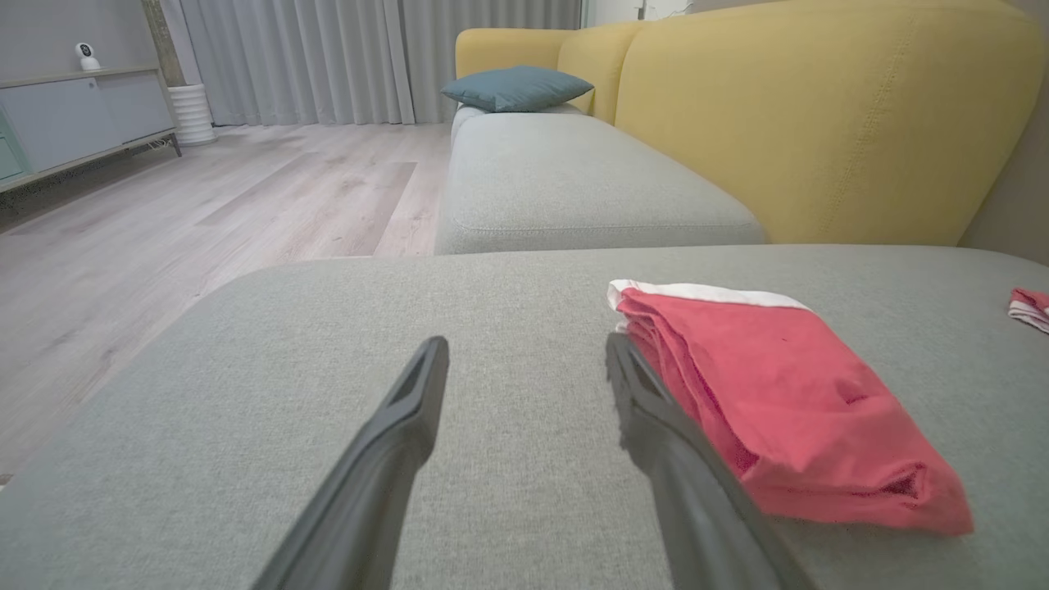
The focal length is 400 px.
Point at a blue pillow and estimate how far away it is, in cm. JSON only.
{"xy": [522, 88], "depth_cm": 154.8}
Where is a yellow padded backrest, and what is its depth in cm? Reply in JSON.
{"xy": [842, 107], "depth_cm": 56.6}
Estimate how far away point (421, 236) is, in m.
1.40
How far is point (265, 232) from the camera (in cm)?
141.4
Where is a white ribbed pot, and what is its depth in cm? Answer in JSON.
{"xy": [194, 132], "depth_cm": 258.1}
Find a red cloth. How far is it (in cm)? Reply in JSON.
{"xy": [828, 453], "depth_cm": 16.1}
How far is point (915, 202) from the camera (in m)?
0.59
